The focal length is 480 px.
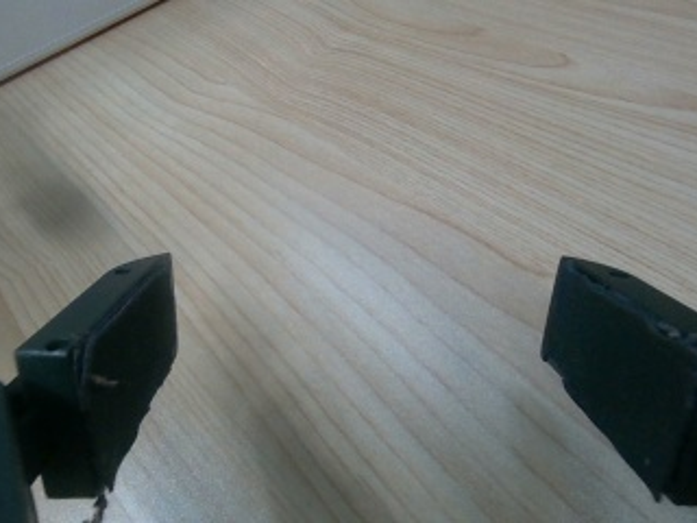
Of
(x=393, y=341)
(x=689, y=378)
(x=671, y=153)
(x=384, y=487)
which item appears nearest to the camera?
(x=689, y=378)

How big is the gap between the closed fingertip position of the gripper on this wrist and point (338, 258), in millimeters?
33

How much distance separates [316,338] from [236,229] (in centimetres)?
5.1

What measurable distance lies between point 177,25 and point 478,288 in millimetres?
221

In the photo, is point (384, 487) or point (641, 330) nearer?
point (641, 330)

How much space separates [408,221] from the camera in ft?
0.494

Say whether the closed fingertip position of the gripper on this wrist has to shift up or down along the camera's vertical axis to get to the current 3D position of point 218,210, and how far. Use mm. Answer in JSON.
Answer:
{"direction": "up", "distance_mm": 24}

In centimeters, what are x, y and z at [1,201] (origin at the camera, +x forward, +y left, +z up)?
(17.7, 13.8, 2.4)

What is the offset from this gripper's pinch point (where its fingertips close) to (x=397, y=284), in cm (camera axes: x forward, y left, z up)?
(2.4, -1.4, 0.0)

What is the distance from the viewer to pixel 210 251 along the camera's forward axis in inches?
5.96

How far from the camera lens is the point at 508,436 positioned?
110mm

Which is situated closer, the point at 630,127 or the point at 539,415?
the point at 539,415

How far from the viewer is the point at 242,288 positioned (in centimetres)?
14.1

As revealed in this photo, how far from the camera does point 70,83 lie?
0.737 feet

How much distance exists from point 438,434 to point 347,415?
22 mm

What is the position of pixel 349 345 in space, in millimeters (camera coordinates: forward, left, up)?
(127, 0, -22)

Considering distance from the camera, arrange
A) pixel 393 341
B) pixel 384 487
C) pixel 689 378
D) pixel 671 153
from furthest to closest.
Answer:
pixel 671 153 > pixel 393 341 > pixel 384 487 > pixel 689 378

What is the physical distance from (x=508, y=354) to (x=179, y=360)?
8.7 centimetres

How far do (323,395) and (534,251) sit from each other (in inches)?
2.86

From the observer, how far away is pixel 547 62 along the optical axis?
0.637ft

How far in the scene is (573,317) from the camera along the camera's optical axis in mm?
87

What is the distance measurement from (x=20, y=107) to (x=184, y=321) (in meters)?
0.165

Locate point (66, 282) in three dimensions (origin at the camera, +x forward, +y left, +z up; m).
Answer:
(0.149, 0.093, -0.007)

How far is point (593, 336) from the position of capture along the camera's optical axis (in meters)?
0.083

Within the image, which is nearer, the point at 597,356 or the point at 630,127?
the point at 597,356

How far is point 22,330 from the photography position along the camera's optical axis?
139 mm

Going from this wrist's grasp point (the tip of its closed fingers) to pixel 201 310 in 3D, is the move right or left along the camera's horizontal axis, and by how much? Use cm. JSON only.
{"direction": "left", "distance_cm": 4.4}
